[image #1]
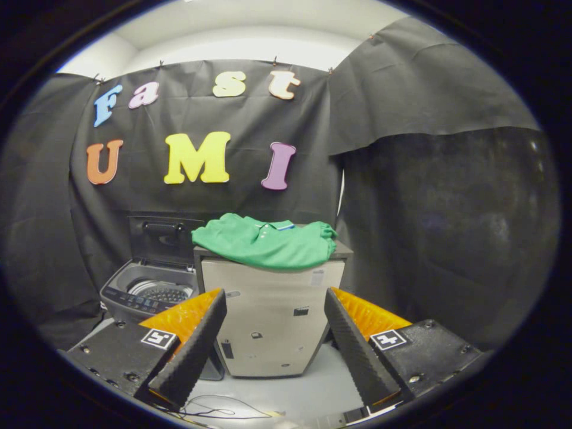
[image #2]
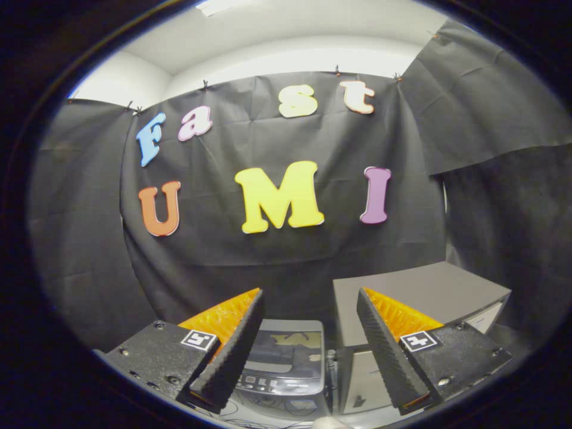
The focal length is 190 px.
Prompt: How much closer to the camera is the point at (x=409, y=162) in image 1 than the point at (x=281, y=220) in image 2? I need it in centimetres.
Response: 29 centimeters

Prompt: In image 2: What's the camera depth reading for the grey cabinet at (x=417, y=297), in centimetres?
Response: 30 centimeters

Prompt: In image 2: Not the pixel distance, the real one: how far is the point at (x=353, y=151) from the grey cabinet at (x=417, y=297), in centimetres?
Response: 73 centimeters

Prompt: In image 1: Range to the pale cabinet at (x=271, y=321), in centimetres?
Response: 43 centimeters

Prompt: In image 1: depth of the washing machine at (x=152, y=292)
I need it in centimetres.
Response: 55 centimeters

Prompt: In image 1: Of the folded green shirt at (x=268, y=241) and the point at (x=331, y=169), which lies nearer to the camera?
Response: the folded green shirt at (x=268, y=241)

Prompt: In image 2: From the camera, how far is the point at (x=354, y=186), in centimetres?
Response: 80 centimeters

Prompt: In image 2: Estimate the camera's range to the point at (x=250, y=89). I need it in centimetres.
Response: 82 centimeters

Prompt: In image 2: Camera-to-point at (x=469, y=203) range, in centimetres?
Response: 52 centimeters

